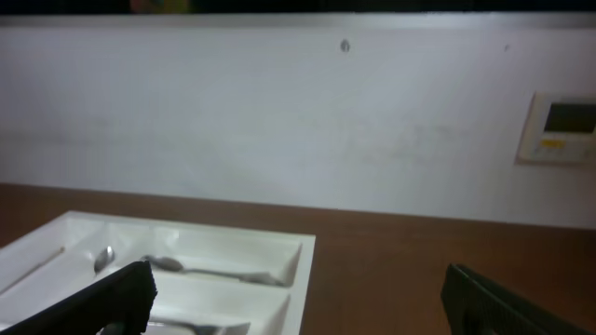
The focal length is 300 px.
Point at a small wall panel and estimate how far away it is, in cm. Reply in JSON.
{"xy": [562, 127], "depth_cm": 54.1}
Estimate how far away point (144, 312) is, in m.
0.09
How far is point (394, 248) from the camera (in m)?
0.53
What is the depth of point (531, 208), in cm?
60.8
